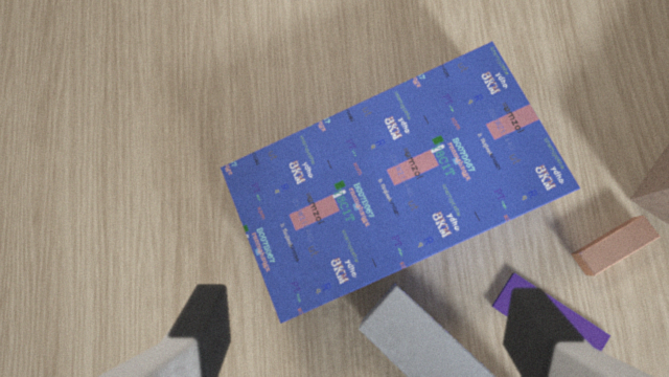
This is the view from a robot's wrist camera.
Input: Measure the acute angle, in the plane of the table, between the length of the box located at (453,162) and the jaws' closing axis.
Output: 24°
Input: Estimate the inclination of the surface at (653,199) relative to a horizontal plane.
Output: 90°
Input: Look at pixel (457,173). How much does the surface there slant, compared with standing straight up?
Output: 90°
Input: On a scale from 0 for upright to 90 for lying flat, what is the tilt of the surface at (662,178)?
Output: 0°
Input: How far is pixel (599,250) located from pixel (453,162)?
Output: 0.12m
